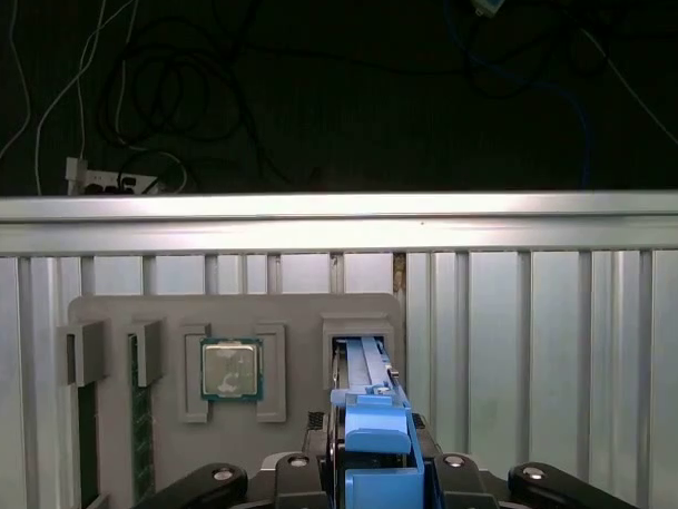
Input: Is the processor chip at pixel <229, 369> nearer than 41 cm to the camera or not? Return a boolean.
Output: true
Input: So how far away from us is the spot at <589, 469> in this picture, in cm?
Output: 28.2
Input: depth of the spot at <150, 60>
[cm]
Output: 111.6
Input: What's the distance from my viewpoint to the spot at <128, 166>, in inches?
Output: 44.0
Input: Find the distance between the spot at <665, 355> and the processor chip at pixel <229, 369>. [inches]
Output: 11.0
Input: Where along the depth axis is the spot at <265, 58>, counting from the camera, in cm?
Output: 111.2
